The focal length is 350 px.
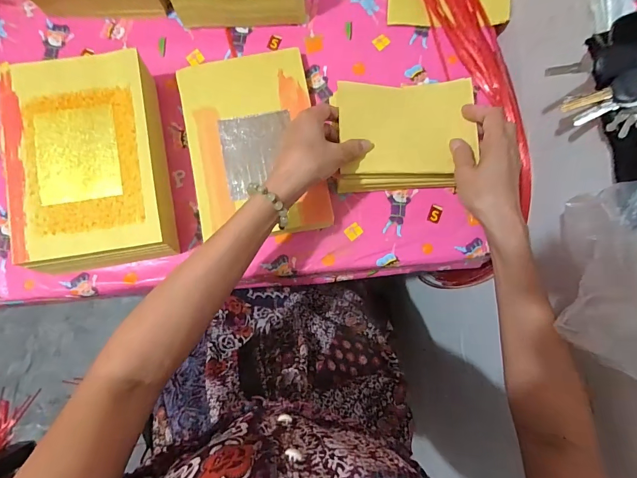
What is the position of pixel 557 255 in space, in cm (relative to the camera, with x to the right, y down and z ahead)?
(28.4, 2.0, 42.8)

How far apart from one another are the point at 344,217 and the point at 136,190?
24.7 centimetres

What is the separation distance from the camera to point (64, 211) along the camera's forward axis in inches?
15.36

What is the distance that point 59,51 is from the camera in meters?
0.474

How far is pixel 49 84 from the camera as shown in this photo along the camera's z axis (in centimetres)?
40.3

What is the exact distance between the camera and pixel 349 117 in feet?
1.395

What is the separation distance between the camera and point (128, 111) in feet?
1.334

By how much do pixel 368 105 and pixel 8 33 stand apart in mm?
486

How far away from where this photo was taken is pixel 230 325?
2.001 feet

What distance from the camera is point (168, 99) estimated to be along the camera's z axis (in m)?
0.471

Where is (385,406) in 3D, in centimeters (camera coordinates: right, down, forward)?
(8.7, 22.1, 46.0)

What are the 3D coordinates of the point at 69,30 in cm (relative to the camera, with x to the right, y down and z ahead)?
(-33.5, -27.9, 48.0)

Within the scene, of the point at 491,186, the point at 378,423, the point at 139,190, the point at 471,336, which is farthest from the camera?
the point at 471,336

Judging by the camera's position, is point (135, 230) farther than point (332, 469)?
Yes

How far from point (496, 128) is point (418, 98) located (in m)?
0.106

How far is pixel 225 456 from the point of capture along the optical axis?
0.782ft

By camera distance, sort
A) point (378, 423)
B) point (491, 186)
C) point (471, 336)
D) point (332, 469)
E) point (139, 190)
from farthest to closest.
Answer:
1. point (471, 336)
2. point (378, 423)
3. point (139, 190)
4. point (491, 186)
5. point (332, 469)

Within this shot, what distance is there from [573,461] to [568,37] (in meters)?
0.419

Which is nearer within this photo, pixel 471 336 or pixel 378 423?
pixel 378 423

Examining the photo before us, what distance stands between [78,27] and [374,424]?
646 mm

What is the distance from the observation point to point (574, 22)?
0.386 m

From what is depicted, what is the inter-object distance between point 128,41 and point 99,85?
112 millimetres
